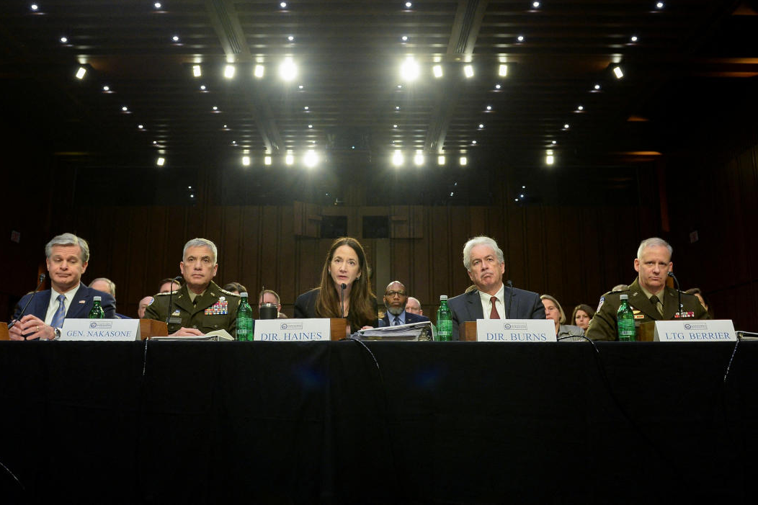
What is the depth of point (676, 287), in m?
3.10
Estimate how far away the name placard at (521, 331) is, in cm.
230.1
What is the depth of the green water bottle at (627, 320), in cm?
280.1
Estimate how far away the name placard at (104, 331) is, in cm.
239.5
